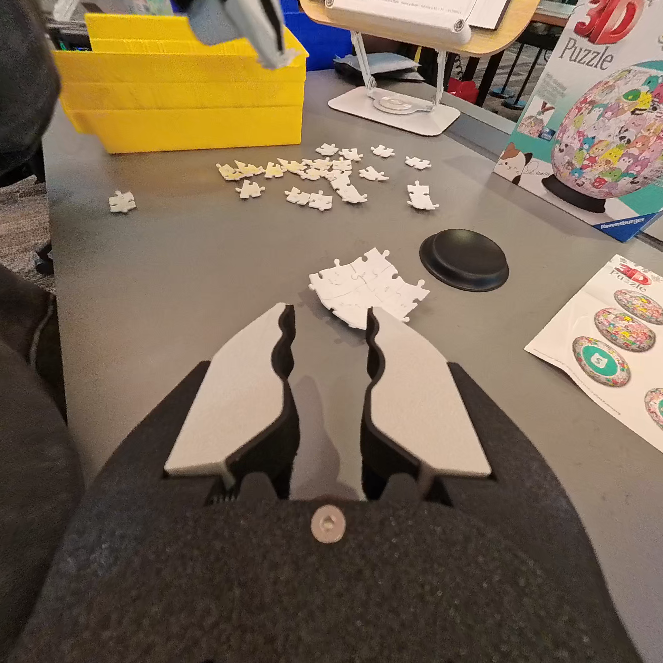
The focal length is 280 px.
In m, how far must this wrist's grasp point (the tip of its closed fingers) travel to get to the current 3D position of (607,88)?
0.40

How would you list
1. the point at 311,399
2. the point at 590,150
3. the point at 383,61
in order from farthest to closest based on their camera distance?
the point at 383,61 → the point at 590,150 → the point at 311,399

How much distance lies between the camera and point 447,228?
32.6 cm

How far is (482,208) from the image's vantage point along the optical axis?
1.161 feet

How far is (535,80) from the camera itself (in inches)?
115.84

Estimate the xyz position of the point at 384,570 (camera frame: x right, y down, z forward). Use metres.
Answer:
(0.008, 0.038, 0.044)

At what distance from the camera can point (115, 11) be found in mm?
863

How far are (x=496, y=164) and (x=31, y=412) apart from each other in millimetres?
591

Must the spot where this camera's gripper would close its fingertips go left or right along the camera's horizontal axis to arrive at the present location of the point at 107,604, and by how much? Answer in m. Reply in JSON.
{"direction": "left", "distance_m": 0.032}

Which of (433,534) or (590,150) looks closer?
(433,534)

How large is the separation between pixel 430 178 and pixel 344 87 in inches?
15.70

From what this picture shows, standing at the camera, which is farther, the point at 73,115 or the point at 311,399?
the point at 73,115

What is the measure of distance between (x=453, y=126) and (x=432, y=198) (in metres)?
0.27

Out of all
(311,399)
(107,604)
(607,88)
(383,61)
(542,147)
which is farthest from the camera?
(383,61)

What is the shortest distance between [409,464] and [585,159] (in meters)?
0.45

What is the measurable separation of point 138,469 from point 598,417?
10.80 inches

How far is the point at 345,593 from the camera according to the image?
4.2 cm

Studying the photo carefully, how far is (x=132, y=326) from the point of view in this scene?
0.725ft

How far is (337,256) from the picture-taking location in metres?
0.28

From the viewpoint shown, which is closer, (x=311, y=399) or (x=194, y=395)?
(x=194, y=395)

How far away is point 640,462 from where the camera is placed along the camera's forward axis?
7.21 inches

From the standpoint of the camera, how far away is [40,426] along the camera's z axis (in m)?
0.17

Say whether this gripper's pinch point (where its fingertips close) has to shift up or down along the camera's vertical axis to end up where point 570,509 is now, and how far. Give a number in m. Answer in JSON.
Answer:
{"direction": "down", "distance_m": 0.046}

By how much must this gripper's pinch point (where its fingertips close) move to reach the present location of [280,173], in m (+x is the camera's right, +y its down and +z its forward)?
(-0.067, -0.200, 0.227)

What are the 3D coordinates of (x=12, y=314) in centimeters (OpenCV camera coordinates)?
(-24.7, -1.3, 21.6)

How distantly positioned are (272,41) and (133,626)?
1.141ft

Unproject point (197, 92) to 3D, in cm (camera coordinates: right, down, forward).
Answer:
(-16.6, -29.4, 34.3)
